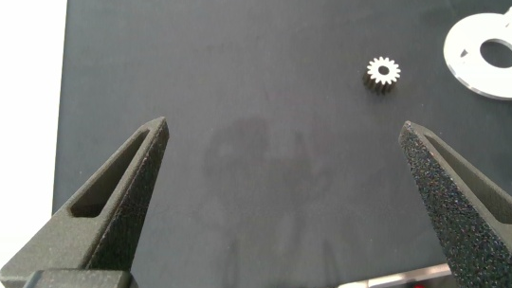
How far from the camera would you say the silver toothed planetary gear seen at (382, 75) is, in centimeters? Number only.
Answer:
40.0
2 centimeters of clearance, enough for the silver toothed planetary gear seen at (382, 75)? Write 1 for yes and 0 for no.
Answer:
0
